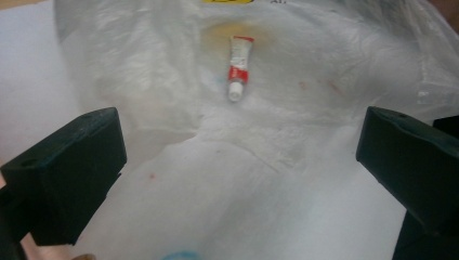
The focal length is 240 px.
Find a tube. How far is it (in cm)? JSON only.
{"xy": [241, 41], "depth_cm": 31.6}
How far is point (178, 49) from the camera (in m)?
0.299
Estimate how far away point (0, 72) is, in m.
0.235
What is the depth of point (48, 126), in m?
0.206
